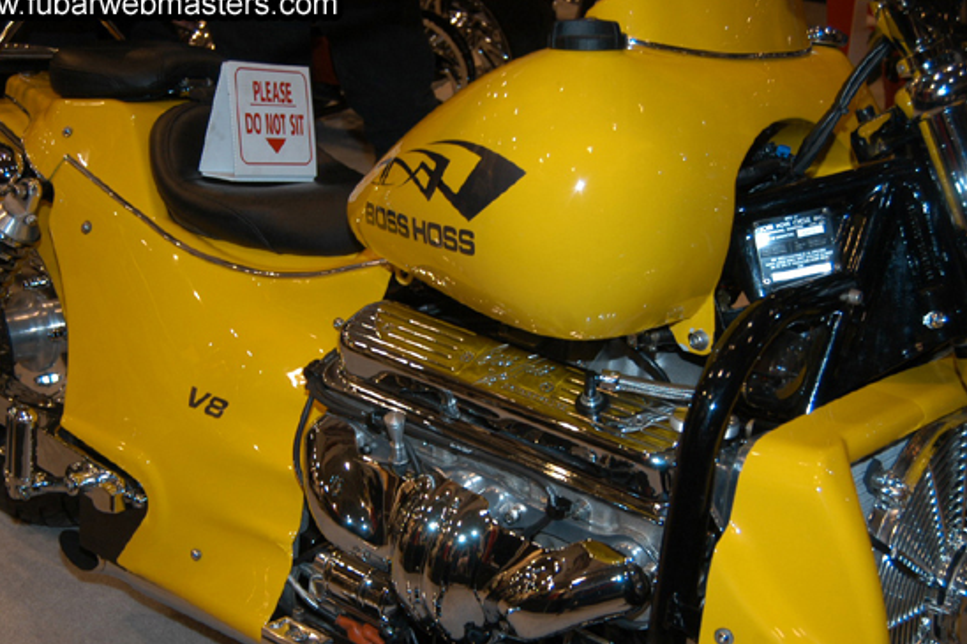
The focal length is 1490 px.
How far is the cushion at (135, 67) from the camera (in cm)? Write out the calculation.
Edge pixels: (49, 70), (219, 70)
Actual size ≈ 26.0 cm
Size in the image = 219 - 49 = 170 px
Depth = focal length * actual size / size in the image = 1490 * 26.0 / 170 = 227.9 cm
